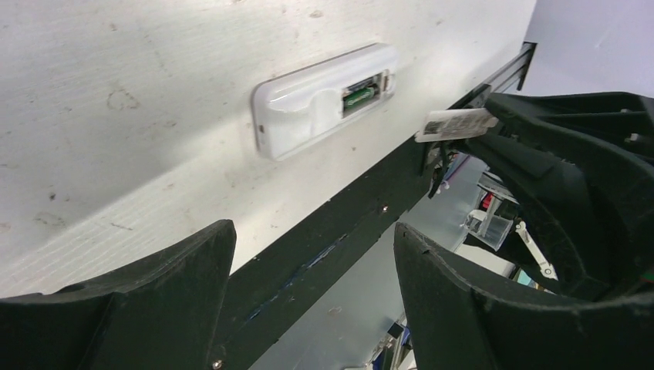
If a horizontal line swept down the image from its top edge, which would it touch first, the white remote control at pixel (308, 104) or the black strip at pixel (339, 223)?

the white remote control

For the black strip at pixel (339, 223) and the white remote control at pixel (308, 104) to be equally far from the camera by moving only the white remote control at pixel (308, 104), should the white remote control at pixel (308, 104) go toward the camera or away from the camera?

away from the camera

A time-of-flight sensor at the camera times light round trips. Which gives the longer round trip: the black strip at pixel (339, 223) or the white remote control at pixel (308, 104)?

the black strip

